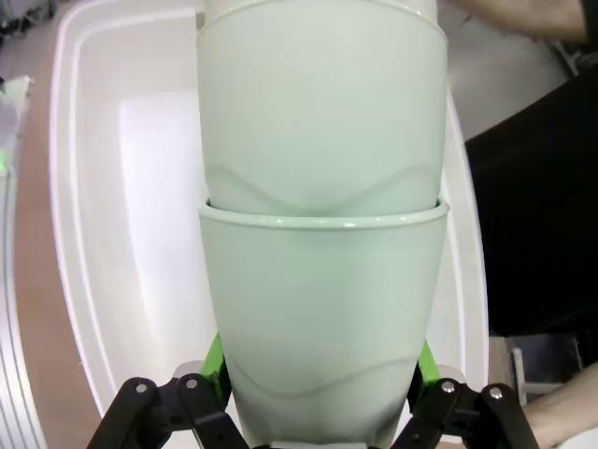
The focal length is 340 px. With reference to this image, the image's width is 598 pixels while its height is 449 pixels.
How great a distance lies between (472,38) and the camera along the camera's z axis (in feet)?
7.82

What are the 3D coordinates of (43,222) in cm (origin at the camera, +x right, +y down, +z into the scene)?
(-34.1, -2.4, 35.6)

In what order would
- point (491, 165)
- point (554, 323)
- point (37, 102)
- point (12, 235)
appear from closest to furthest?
point (12, 235) < point (37, 102) < point (554, 323) < point (491, 165)

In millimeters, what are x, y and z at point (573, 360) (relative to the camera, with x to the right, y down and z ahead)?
(1944, 852, 1689)

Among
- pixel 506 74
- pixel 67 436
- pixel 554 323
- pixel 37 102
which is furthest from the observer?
pixel 506 74

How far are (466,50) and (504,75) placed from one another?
0.45 meters

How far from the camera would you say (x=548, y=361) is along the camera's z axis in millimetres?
1647

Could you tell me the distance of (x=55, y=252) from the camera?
35.3cm

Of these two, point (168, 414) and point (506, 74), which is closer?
point (168, 414)

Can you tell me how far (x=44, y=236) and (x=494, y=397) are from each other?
483 mm

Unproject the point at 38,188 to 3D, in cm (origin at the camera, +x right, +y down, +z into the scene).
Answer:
(-36.2, -7.2, 36.4)

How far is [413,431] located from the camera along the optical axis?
7.9 cm

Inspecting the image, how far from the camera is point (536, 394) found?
1482 millimetres

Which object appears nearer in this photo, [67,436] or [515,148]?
[67,436]

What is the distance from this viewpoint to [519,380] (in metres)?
1.54

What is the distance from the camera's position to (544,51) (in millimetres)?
2845

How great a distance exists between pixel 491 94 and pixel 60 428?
2.99 meters

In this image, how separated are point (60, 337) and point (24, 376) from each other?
0.08 meters

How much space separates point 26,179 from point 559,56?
4.99 meters

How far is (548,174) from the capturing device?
397 millimetres

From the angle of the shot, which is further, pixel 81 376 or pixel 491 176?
pixel 491 176

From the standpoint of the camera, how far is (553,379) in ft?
5.31

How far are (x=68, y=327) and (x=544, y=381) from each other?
2.38 m
